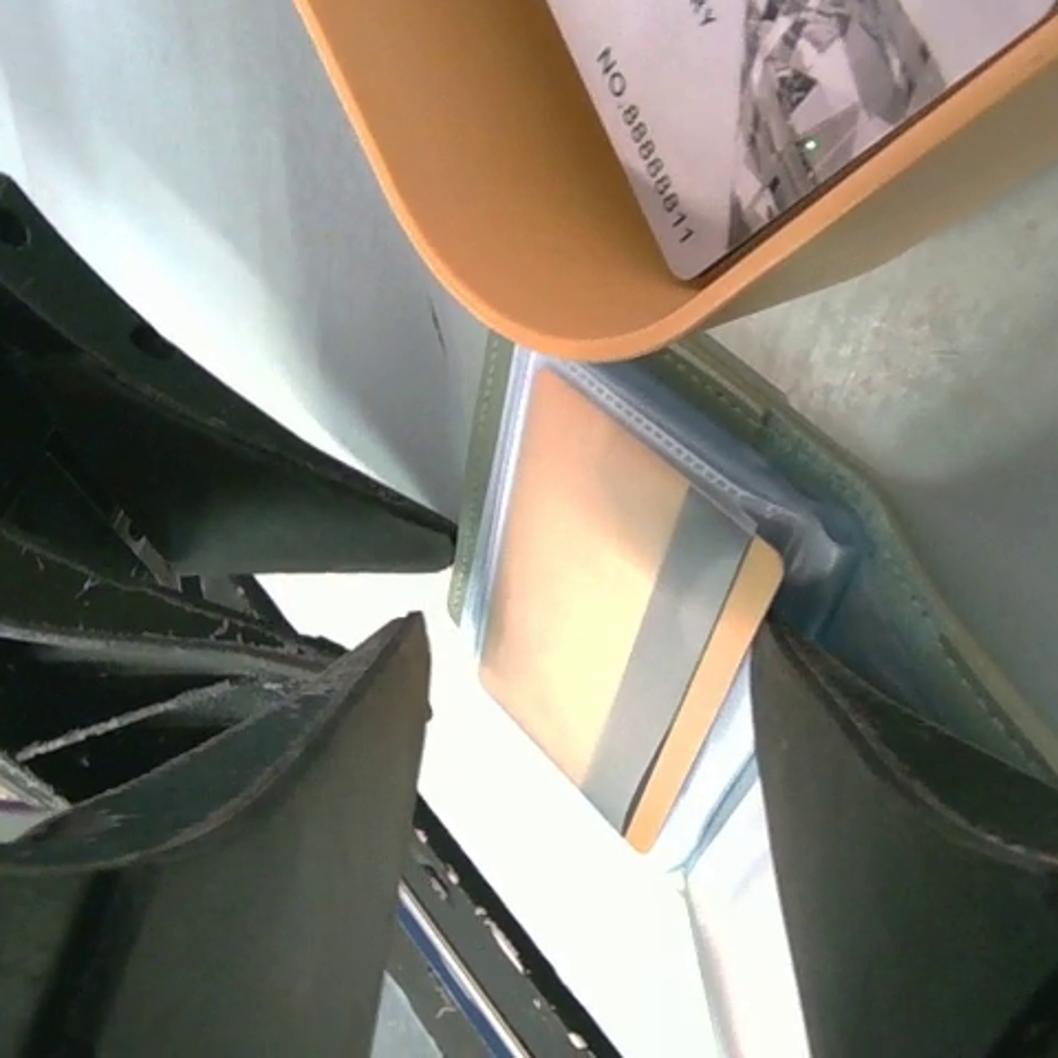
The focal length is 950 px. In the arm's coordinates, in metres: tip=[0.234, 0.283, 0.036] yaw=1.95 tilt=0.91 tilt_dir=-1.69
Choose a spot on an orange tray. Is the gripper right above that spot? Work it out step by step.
Orange tray: pixel (463, 98)
Going straight down, the gripper lands at: (651, 604)
Error right in the picture ≈ -0.016 m
Error up in the picture ≈ 0.077 m
Picture right, in the arm's axes = (cos(yaw), sin(yaw)) = (cos(1.95), sin(1.95)) = (-0.370, 0.929)
Picture up, in the arm's axes = (-sin(yaw), cos(yaw)) = (-0.929, -0.370)
Move = error right × picture right + error up × picture up = -0.016 × (-0.370, 0.929) + 0.077 × (-0.929, -0.370) = (-0.066, -0.043) m
Target = tip + move = (0.234, 0.283) + (-0.066, -0.043) = (0.168, 0.240) m
Length of the move = √((-0.066)² + (-0.043)²) = 0.079 m
Lined up (within 0.02 m)? 0.079 ≥ 0.02, so no
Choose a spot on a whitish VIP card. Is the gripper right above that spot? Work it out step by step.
Whitish VIP card: pixel (750, 89)
Going straight down, the gripper lands at: (651, 604)
Error right in the picture ≈ 0.024 m
Error up in the picture ≈ 0.080 m
Picture right, in the arm's axes = (cos(yaw), sin(yaw)) = (cos(1.95), sin(1.95)) = (-0.370, 0.929)
Picture up, in the arm's axes = (-sin(yaw), cos(yaw)) = (-0.929, -0.370)
Move = error right × picture right + error up × picture up = 0.024 × (-0.370, 0.929) + 0.080 × (-0.929, -0.370) = (-0.083, -0.007) m
Target = tip + move = (0.234, 0.283) + (-0.083, -0.007) = (0.151, 0.276) m
Length of the move = √((-0.083)² + (-0.007)²) = 0.083 m
Lined up (within 0.02 m)? 0.083 ≥ 0.02, so no
